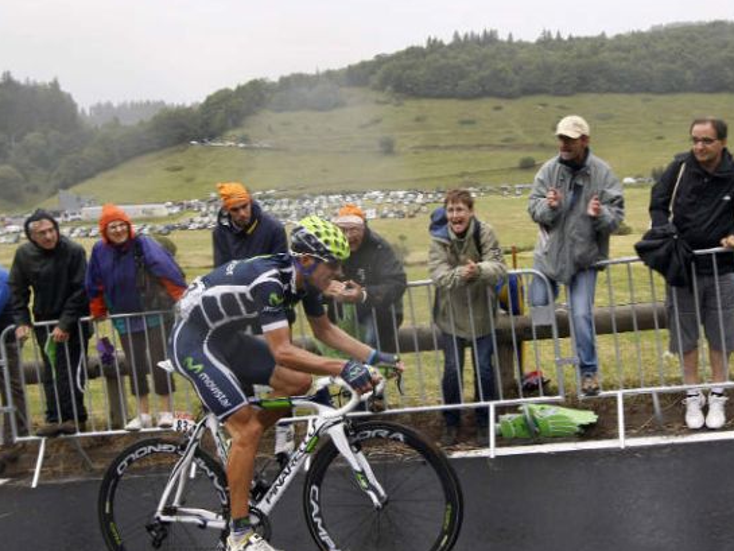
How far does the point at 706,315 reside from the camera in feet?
23.1

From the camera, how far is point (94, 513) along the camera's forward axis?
6.78m

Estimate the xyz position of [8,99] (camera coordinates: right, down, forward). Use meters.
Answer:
(-4.53, -2.23, 13.54)

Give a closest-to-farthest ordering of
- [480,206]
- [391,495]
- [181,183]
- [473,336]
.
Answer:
[391,495], [473,336], [480,206], [181,183]

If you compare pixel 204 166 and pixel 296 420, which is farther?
pixel 204 166

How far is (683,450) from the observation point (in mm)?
6619

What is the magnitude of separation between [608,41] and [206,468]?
883 centimetres

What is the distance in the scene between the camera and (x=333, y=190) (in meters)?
11.4

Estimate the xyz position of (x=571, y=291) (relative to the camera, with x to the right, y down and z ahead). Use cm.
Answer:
(139, 11, 720)

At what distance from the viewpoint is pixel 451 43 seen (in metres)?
12.4

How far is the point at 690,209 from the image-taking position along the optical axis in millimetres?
6906

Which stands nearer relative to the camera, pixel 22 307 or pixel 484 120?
pixel 22 307

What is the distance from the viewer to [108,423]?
777cm

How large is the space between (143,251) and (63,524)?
1938 mm

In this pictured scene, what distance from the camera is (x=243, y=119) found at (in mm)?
11893

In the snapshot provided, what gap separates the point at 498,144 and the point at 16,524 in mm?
7042

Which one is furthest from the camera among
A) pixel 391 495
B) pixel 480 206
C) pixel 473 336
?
pixel 480 206

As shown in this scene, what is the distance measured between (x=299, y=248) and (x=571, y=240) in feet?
9.20

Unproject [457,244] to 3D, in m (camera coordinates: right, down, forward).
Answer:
(0.60, -0.21, 7.05)

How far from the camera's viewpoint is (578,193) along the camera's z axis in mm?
7158

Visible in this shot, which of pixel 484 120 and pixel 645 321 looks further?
pixel 484 120

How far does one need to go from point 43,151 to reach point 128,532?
830 centimetres

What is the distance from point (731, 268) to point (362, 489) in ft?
10.4
